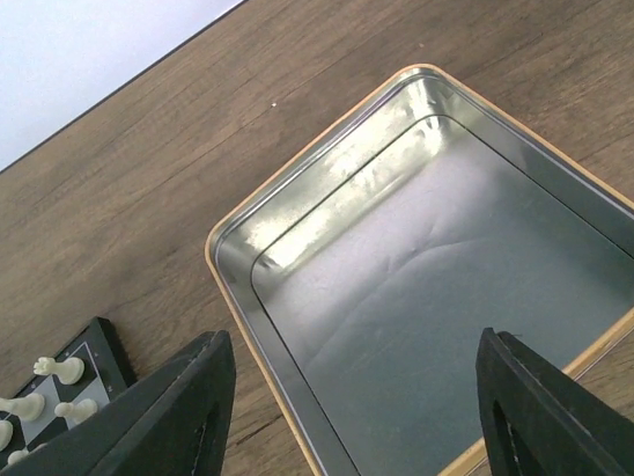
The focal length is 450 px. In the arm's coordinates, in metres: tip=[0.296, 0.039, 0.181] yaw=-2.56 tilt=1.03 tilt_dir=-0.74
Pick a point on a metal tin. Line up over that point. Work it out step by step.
Metal tin: at (427, 224)
Going straight down, the gripper lands at: (475, 424)
Error right in the image ≈ -0.015 m
Error up in the image ≈ 0.116 m
Image right, in the arm's axes = (cos(yaw), sin(yaw)) = (cos(-2.56), sin(-2.56)) = (-0.836, -0.549)
Image up, in the arm's axes = (-sin(yaw), cos(yaw)) = (0.549, -0.836)
Move = error right × image right + error up × image up = -0.015 × (-0.836, -0.549) + 0.116 × (0.549, -0.836) = (0.076, -0.089) m
New position = tip + move = (0.296, 0.039) + (0.076, -0.089) = (0.372, -0.050) m
Length of the move = √(0.076² + (-0.089)²) = 0.117 m
Lined up already (within 0.02 m)? 0.117 ≥ 0.02, so no
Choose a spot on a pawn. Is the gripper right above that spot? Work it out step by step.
Pawn: at (67, 371)
Going straight down, the gripper lands at: (475, 424)
Error right in the image ≈ -0.266 m
Error up in the image ≈ 0.035 m
Image right, in the arm's axes = (cos(yaw), sin(yaw)) = (cos(-2.56), sin(-2.56)) = (-0.836, -0.549)
Image up, in the arm's axes = (-sin(yaw), cos(yaw)) = (0.549, -0.836)
Move = error right × image right + error up × image up = -0.266 × (-0.836, -0.549) + 0.035 × (0.549, -0.836) = (0.242, 0.117) m
New position = tip + move = (0.296, 0.039) + (0.242, 0.117) = (0.538, 0.156) m
Length of the move = √(0.242² + 0.117²) = 0.269 m
Lined up (within 0.02 m)? 0.269 ≥ 0.02, so no
